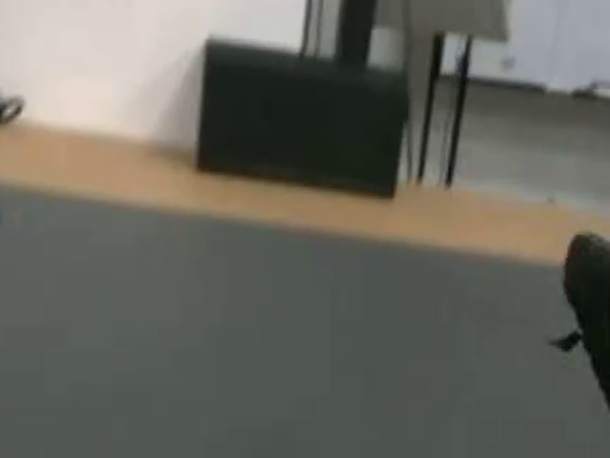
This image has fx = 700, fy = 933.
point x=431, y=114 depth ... 2.92 m
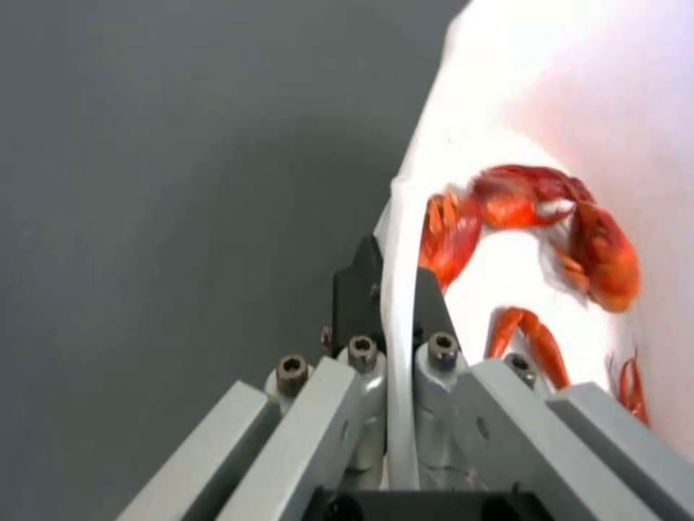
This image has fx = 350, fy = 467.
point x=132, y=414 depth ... 0.17 m
